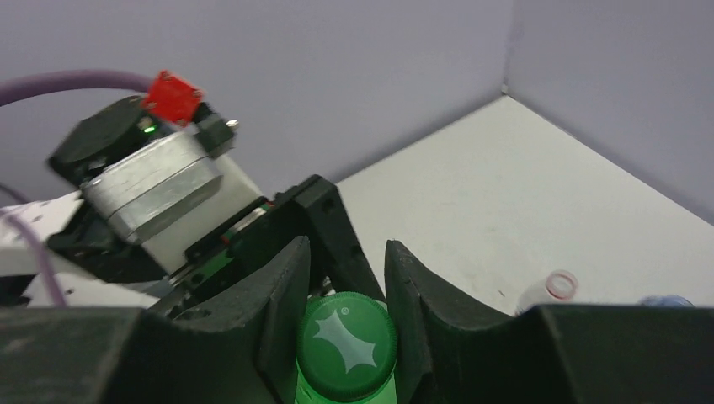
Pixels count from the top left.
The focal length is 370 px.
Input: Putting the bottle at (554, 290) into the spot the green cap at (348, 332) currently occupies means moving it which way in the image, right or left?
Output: left
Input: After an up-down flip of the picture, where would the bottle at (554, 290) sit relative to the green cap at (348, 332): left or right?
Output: right
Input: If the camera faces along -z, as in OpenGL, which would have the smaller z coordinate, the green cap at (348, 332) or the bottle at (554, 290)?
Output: the bottle
